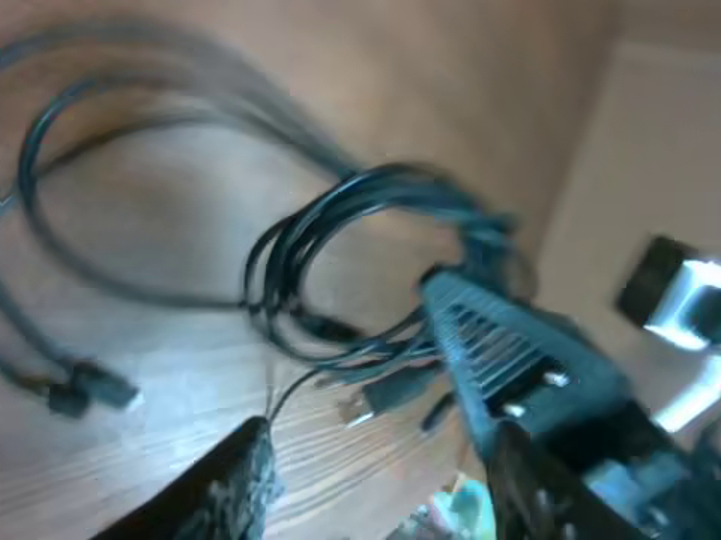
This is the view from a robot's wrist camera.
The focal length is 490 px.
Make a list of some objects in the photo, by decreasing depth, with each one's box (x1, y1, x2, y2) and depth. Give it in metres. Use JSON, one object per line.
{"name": "black USB connector", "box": [69, 360, 141, 410], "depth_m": 0.215}
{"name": "black USB connector", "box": [45, 382, 92, 420], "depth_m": 0.203}

